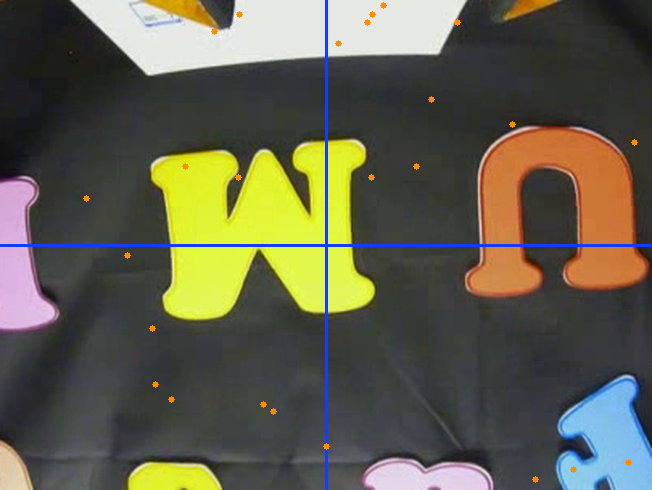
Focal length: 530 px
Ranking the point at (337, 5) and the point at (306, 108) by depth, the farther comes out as the point at (306, 108).
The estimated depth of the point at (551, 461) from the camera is 75 cm.
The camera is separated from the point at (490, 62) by 72 cm.
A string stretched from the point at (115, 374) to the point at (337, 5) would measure 72 cm.
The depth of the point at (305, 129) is 77 cm.
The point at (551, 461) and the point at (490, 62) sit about 75 cm from each other.
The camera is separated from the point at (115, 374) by 80 cm.
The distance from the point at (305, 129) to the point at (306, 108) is 4 cm.
